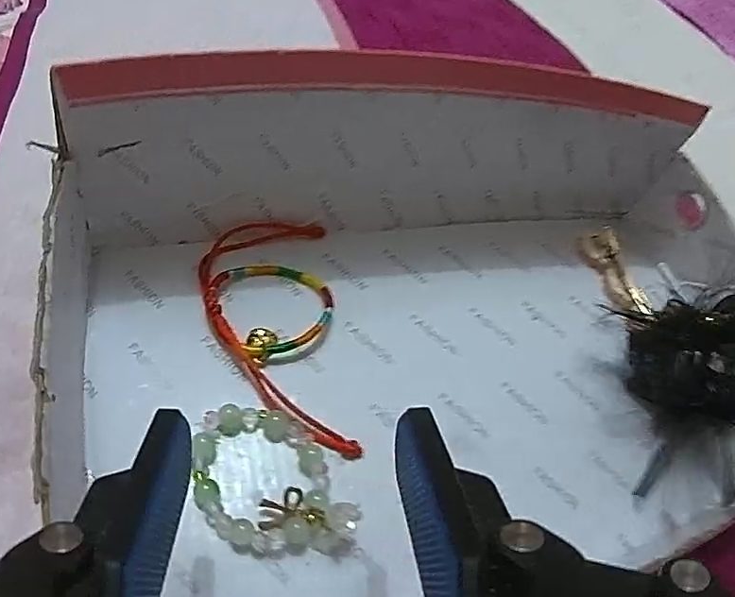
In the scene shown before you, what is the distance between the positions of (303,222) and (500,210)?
0.306 ft

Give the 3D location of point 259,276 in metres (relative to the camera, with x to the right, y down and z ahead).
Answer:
(-0.041, -0.008, 0.219)

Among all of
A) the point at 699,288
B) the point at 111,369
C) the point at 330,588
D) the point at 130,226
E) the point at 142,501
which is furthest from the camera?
the point at 699,288

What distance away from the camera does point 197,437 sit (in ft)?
0.57

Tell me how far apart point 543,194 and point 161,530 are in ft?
0.74

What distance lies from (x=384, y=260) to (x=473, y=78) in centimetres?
8.2

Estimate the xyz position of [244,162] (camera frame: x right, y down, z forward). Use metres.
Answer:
(-0.043, -0.049, 0.200)

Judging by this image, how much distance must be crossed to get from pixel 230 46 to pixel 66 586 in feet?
1.04

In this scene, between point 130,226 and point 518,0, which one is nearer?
point 130,226

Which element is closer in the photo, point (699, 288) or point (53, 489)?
point (53, 489)

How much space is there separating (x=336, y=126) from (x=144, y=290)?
93mm

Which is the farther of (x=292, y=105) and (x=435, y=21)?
(x=435, y=21)

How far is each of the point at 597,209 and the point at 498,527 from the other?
0.23m

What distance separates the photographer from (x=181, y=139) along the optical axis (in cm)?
18.2

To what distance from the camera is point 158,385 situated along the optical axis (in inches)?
7.20

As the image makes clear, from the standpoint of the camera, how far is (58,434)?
133 mm

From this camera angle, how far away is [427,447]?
105 millimetres

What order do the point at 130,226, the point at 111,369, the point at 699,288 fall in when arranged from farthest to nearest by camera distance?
the point at 699,288
the point at 130,226
the point at 111,369

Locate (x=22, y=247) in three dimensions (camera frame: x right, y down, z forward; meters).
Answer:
(-0.136, -0.020, 0.201)

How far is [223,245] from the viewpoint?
225 mm

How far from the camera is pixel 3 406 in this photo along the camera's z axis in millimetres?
165

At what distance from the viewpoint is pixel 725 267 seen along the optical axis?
23.6 cm

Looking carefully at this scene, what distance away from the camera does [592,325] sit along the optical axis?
0.780 ft
